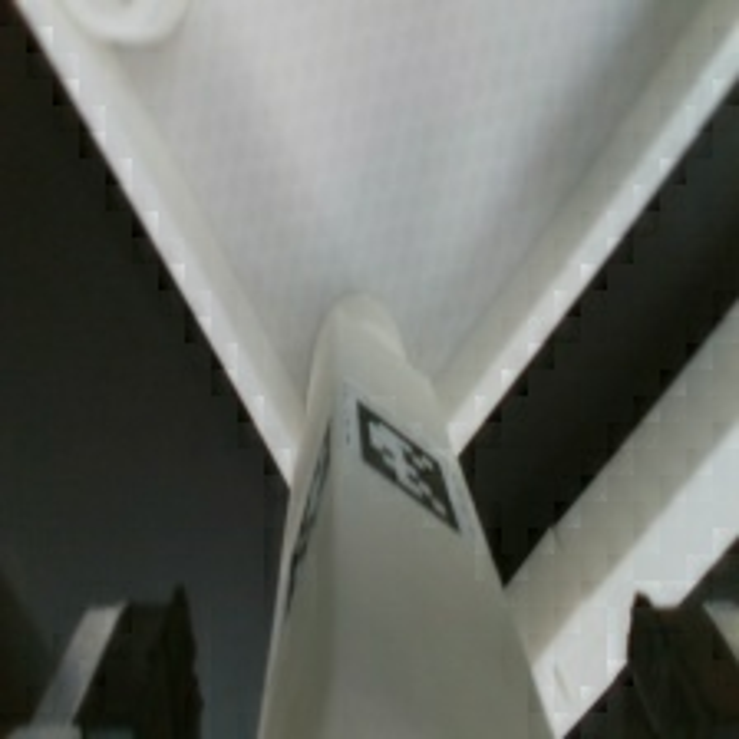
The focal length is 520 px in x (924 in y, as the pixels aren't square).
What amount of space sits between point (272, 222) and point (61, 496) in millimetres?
95

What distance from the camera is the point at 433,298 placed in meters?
0.181

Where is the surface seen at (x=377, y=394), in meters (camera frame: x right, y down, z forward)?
(0.001, 0.004, 0.119)

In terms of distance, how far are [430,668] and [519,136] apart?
0.136 metres

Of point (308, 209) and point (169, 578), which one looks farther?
point (169, 578)

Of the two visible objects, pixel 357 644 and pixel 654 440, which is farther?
pixel 654 440

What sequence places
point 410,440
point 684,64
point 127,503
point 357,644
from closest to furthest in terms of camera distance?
point 357,644 < point 410,440 < point 684,64 < point 127,503

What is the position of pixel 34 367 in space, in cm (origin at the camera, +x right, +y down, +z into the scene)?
(-11.6, 0.1, 17.8)

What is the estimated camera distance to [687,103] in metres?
0.150

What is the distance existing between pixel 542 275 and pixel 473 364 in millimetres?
28

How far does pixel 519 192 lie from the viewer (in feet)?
0.581

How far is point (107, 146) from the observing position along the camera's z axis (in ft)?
0.454

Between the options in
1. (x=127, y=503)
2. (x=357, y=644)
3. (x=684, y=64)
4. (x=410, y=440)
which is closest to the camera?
(x=357, y=644)

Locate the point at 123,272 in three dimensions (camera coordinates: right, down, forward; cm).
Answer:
(-8.4, -1.7, 17.5)

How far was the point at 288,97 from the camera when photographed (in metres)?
0.167

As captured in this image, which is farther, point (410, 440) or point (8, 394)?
point (8, 394)

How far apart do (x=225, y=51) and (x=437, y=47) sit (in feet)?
0.219

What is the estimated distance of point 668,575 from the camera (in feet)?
0.575

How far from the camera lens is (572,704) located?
0.596 feet

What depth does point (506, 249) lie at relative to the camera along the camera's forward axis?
18.0 centimetres

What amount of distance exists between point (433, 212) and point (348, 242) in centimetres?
3.0

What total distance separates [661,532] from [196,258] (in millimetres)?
156

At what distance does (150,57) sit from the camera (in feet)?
0.532
